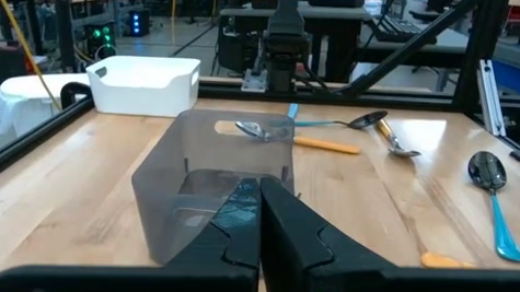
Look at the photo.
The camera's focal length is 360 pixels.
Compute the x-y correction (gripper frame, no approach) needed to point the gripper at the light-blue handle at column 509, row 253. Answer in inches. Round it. Move 10 inches to the right and 6 inches down.
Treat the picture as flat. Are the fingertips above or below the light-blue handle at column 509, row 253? The fingertips appear above the light-blue handle at column 509, row 253 in the picture.
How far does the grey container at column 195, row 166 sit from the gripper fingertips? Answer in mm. About 360 millimetres from the grey container at column 195, row 166.
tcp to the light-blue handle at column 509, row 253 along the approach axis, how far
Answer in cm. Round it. Close to 17 centimetres.
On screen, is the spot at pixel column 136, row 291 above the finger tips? No.
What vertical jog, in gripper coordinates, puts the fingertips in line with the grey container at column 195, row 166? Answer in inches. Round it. The gripper's vertical error to the grey container at column 195, row 166, expressed in its own frame, is 5 inches down.
